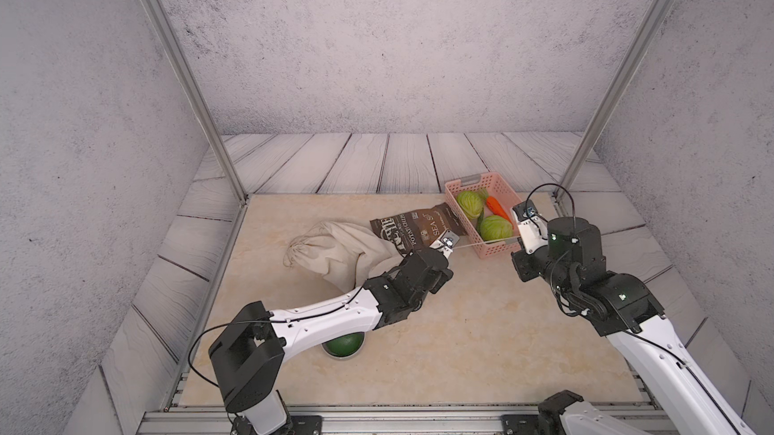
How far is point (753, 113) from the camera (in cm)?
61.3
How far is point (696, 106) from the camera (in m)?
0.727
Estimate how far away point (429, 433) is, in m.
0.757
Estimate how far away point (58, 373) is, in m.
0.566
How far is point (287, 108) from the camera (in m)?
1.019
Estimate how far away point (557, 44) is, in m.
0.880
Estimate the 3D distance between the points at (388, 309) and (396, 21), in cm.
70.1
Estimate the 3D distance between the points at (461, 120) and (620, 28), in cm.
44.3
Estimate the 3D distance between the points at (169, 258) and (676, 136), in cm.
126.3
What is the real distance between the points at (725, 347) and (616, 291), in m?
0.457
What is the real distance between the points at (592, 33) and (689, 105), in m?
0.287
